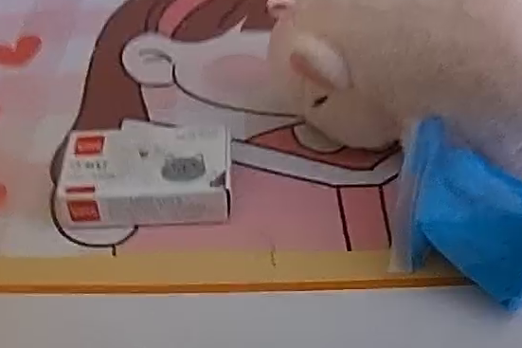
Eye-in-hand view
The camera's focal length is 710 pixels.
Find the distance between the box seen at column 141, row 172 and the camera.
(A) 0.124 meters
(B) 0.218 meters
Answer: B
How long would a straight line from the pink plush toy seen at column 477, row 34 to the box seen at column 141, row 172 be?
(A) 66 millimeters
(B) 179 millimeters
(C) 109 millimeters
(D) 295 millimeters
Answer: C
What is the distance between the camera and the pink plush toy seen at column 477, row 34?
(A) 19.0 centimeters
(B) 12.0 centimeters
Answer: A
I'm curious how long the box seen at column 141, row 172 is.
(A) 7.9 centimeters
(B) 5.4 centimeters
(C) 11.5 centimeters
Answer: B
